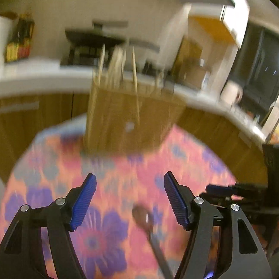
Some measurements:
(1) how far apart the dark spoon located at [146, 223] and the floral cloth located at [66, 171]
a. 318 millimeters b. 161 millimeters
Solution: b
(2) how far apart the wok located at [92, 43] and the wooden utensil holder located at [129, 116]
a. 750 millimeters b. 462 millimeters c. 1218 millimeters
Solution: b
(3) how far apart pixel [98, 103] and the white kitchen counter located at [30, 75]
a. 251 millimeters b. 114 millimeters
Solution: a
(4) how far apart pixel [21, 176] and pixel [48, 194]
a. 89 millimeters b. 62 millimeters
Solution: b
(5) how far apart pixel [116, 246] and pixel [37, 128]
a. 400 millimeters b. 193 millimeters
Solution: a
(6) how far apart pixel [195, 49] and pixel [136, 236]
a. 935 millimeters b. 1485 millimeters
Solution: b
